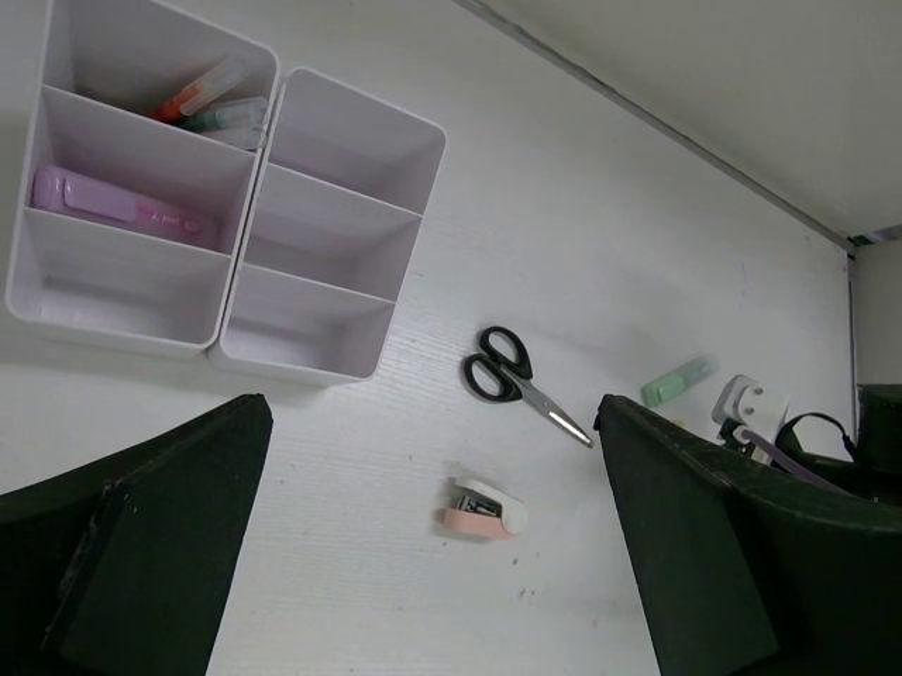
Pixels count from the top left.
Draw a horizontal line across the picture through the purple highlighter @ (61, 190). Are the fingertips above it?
No.
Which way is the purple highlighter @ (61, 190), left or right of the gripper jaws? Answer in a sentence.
The side of the gripper that the purple highlighter @ (61, 190) is on is the left.
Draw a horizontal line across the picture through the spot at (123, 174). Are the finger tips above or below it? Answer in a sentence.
In the picture, the finger tips are below the spot at (123, 174).
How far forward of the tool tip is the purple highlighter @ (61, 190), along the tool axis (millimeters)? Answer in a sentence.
Counting only the direction the gripper points, the purple highlighter @ (61, 190) is ahead of the jaw tips by 138 mm.
